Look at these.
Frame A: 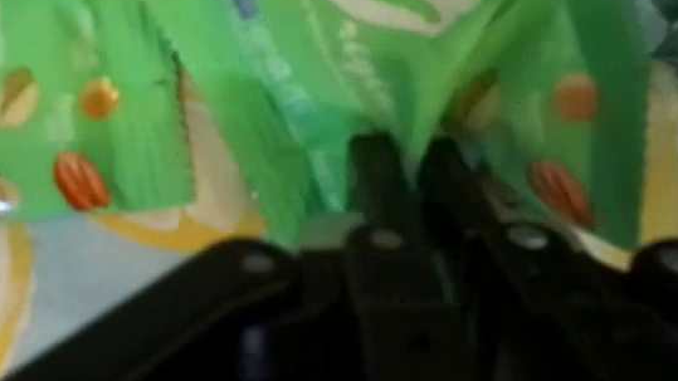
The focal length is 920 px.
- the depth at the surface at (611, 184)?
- roughly 16 cm
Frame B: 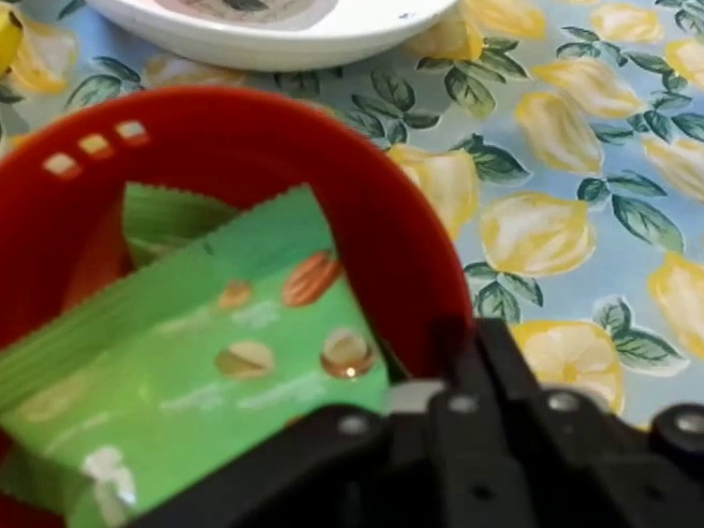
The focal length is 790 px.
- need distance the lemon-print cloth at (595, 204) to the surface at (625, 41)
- roughly 22 cm
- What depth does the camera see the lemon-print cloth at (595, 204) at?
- roughly 54 cm
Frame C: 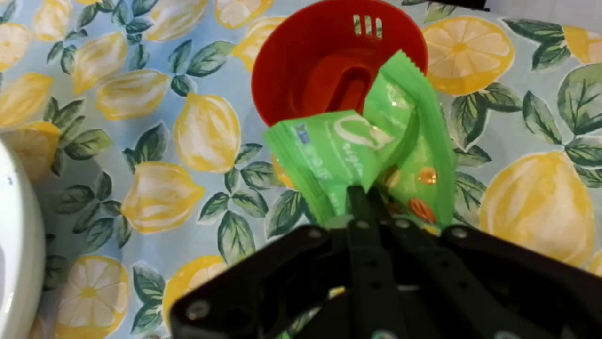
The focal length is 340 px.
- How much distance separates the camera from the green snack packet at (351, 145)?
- roughly 16 cm
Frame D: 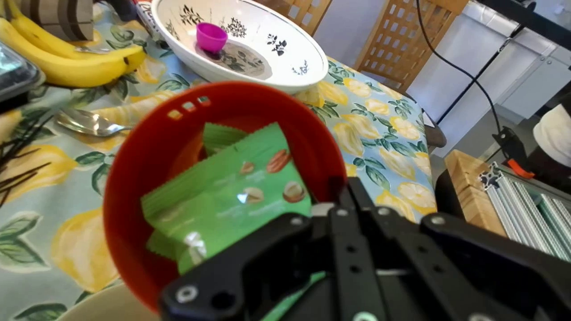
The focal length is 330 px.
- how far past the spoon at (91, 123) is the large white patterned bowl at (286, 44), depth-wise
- roughly 34 cm
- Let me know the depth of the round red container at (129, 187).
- roughly 16 cm
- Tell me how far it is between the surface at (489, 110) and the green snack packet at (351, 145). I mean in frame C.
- roughly 17 cm
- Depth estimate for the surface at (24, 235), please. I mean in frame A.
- roughly 19 cm
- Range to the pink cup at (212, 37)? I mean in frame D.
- roughly 59 cm
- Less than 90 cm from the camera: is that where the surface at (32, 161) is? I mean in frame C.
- yes
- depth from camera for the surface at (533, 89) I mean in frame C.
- roughly 27 cm
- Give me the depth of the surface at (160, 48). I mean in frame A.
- roughly 18 cm
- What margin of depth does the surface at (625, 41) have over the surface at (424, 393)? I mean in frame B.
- roughly 54 cm
